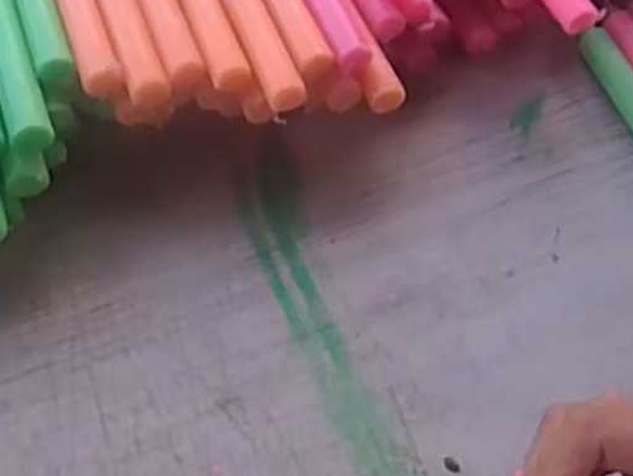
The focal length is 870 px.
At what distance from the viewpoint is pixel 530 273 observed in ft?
1.44

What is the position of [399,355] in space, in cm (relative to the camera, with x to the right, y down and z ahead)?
(4.0, 5.5, 42.2)

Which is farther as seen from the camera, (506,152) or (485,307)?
(506,152)

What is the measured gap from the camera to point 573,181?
46.3 cm

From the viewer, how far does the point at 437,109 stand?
0.49 metres

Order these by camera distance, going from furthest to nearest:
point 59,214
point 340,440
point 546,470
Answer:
point 59,214, point 340,440, point 546,470

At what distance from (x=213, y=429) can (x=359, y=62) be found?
0.19 meters

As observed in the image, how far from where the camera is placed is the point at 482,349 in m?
0.42

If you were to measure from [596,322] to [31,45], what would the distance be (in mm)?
312

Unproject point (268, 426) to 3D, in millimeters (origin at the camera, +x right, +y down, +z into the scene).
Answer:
(-21, 84, 411)

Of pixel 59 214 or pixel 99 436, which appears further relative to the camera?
pixel 59 214

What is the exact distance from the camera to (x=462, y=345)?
42.2cm

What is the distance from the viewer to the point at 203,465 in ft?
1.33

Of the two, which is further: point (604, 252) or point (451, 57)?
point (451, 57)

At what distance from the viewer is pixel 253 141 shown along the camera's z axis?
0.48 meters

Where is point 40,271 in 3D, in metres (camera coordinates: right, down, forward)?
(-0.136, 0.015, 0.455)

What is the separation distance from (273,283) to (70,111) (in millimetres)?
133

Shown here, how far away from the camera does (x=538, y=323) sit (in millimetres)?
426

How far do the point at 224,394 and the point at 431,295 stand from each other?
0.11 m

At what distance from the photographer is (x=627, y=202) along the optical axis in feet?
1.49

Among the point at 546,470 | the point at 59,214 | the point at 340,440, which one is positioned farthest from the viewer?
the point at 59,214

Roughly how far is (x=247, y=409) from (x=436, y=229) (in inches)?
5.10

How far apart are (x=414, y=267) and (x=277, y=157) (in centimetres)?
9.9
